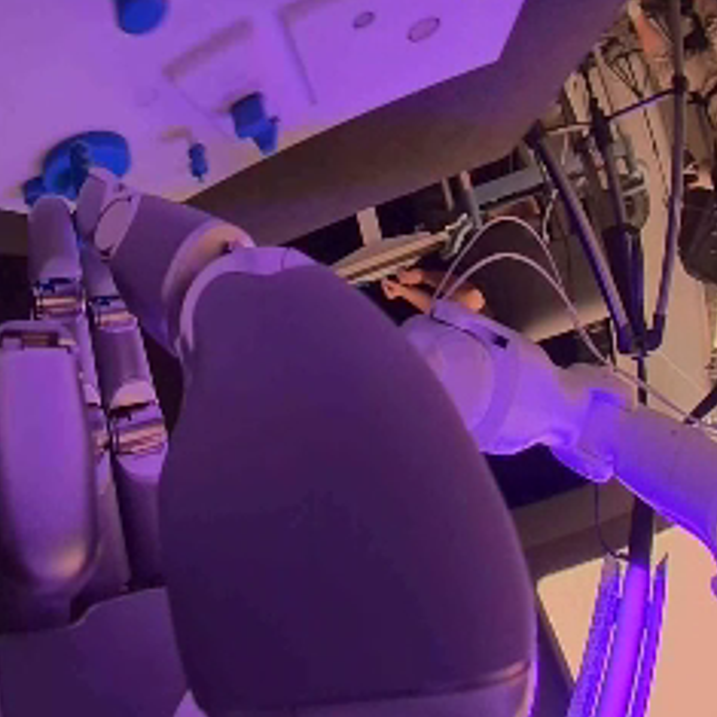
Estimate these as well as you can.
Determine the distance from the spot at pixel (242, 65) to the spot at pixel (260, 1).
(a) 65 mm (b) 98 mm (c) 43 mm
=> c
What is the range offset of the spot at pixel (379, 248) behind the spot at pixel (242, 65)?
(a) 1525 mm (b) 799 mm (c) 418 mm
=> a
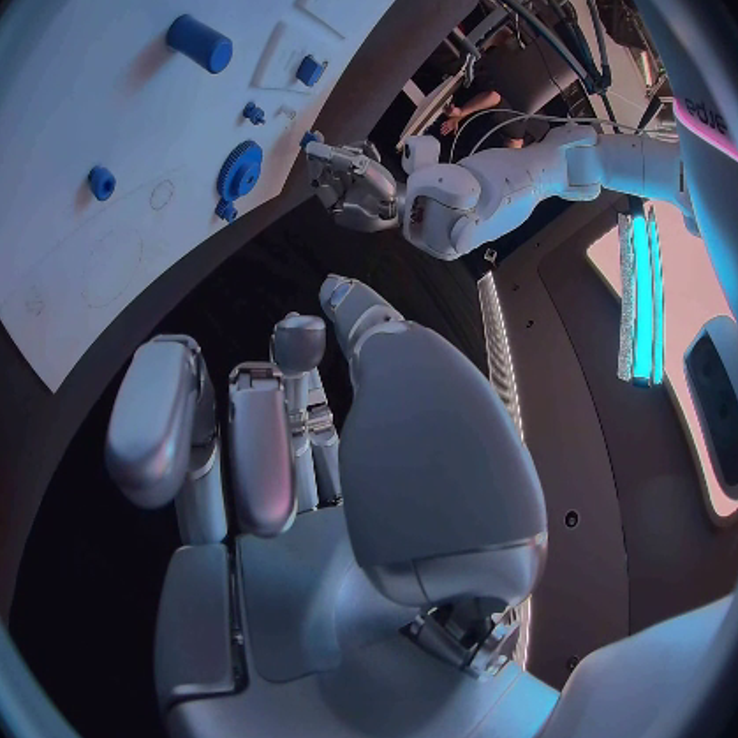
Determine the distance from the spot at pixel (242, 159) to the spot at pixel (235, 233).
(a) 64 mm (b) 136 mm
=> b
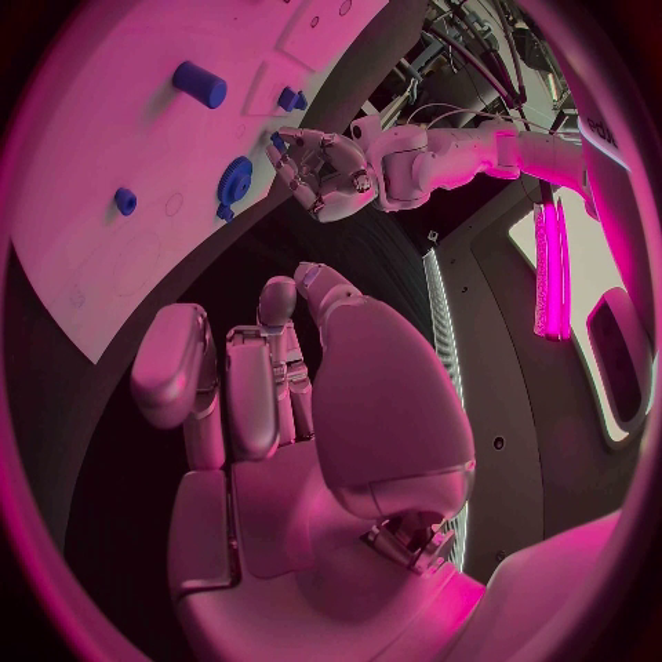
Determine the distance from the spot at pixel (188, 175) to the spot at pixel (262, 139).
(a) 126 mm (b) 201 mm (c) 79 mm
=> a
